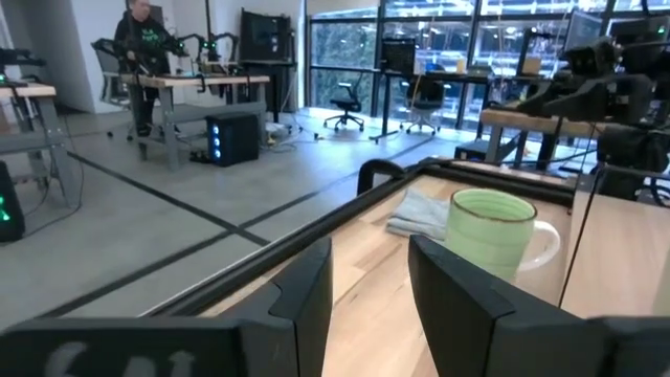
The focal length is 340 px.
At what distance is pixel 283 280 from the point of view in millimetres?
74

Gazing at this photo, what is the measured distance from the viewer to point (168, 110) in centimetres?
314.4

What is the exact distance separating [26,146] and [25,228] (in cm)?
53.4

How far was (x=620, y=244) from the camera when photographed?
1.355ft

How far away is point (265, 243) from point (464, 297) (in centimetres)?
212.9

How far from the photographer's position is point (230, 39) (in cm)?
415.0

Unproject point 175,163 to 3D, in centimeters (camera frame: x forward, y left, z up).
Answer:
(336.6, 162.7, 28.0)

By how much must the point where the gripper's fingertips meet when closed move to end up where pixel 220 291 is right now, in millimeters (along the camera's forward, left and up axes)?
(254, 137, -88)

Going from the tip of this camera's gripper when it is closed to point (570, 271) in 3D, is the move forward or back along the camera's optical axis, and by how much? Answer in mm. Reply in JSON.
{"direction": "forward", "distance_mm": 219}

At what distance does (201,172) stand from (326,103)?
2852mm

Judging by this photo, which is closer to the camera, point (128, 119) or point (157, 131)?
point (157, 131)

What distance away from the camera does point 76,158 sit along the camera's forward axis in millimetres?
3571

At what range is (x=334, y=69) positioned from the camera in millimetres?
5370

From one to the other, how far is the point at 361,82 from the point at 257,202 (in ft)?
10.635

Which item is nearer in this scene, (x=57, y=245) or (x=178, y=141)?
(x=57, y=245)

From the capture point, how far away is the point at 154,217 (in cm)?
240.2

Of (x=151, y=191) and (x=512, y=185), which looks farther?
(x=151, y=191)

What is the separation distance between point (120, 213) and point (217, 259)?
1.039m

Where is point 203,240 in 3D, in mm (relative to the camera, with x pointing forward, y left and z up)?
(2132, 851, -305)

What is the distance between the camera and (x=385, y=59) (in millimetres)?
4412

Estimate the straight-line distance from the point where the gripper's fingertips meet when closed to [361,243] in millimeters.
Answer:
380

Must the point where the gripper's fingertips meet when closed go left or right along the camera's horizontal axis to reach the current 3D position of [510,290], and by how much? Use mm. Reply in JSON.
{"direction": "right", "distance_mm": 25}

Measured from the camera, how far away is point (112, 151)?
382.4 centimetres

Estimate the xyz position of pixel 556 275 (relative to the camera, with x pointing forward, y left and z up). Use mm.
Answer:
(427, -277, -107)

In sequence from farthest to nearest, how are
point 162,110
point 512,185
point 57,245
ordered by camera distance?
point 162,110 > point 57,245 > point 512,185

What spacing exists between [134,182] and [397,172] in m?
3.008

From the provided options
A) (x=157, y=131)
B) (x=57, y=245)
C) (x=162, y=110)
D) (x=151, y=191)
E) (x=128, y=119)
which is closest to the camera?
(x=57, y=245)
